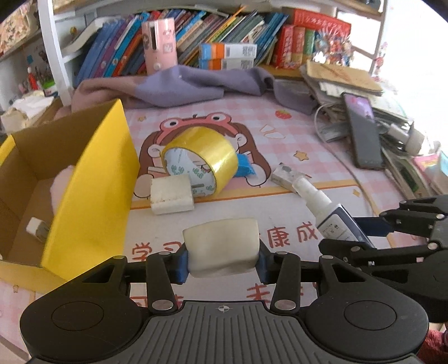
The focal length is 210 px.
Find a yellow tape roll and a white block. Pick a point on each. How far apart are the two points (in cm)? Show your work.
Yellow tape roll: pixel (215, 167), depth: about 21.1 cm
White block: pixel (171, 195), depth: about 23.3 cm
Difference in the image plane: about 5.8 cm
Depth difference = 23.3 - 21.1 = 2.2 cm
Distance = sqrt(difference in the image plane^2 + depth difference^2) = sqrt(5.8^2 + 2.2^2) = 6.2 cm
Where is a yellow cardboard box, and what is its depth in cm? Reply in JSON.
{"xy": [92, 139], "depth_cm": 15.9}
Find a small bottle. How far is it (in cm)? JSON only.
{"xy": [335, 223], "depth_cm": 16.5}
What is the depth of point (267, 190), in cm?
27.6
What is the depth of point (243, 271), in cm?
12.1
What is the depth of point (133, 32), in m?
0.39
